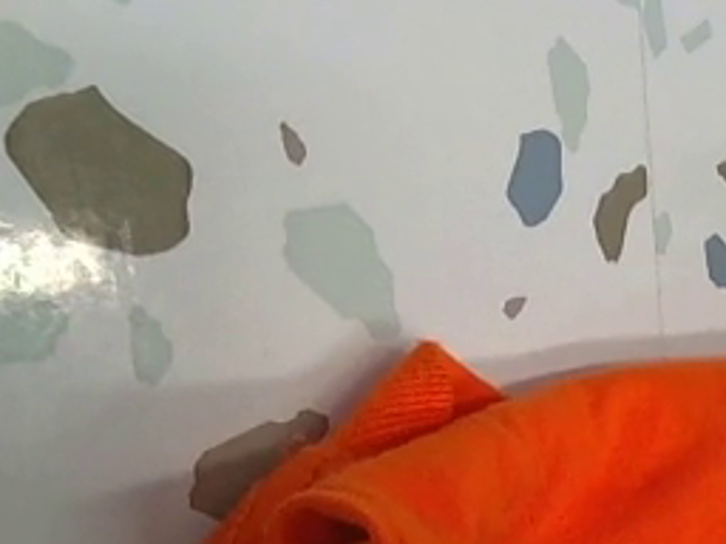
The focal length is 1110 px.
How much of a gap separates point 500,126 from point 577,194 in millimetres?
20

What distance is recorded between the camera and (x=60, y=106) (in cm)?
12.2

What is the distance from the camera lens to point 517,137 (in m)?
0.168

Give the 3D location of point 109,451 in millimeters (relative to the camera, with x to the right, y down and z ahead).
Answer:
(-27, 20, 123)

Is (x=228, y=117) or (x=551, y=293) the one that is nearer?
(x=228, y=117)

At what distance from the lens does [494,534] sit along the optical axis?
13.9 centimetres

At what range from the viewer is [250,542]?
0.414 ft

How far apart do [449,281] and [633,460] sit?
0.042m

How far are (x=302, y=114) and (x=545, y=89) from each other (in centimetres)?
4.8

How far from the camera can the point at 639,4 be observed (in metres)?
0.191

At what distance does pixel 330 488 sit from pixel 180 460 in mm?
20

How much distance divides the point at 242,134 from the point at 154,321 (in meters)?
0.025

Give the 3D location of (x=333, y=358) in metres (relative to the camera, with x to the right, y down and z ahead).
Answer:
(-0.003, 0.011, 0.143)

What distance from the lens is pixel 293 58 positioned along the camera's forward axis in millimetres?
142

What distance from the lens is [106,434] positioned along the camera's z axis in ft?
0.403

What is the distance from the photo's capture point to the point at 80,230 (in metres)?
0.123

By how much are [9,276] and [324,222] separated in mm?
41

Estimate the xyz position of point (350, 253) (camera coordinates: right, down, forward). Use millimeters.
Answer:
(-1, -2, 146)

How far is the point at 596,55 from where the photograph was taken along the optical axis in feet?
0.598
